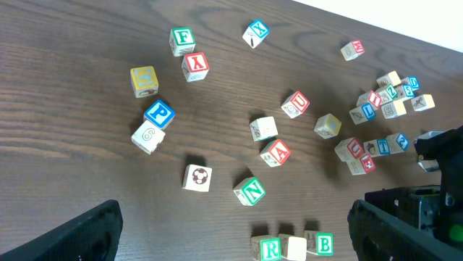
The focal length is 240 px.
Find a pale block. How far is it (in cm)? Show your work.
Position in the image: (198, 173)
Endpoints: (185, 176), (209, 180)
Apparent size = √((209 - 185)² + (180 - 176)²) = 24 px
Physical size ≈ 3.3 cm
Distance = focal length · physical size / apparent size = 240 · 3.3 / 24 = 33.0 cm
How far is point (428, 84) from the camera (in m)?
0.613
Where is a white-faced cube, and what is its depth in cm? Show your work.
Position in the image: (148, 135)
Endpoints: (139, 147), (156, 127)
Apparent size = √((156 - 139)² + (147 - 127)²) = 26 px
Physical size ≈ 3.2 cm
Distance = focal length · physical size / apparent size = 240 · 3.2 / 26 = 29.5 cm
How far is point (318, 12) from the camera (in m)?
0.526
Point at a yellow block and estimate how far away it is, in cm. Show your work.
Position in the image: (143, 77)
Endpoints: (142, 67), (146, 88)
Apparent size = √((146 - 142)² + (88 - 67)²) = 21 px
Physical size ≈ 2.9 cm
Distance = focal length · physical size / apparent size = 240 · 2.9 / 21 = 33.1 cm
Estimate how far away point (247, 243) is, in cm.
33.4
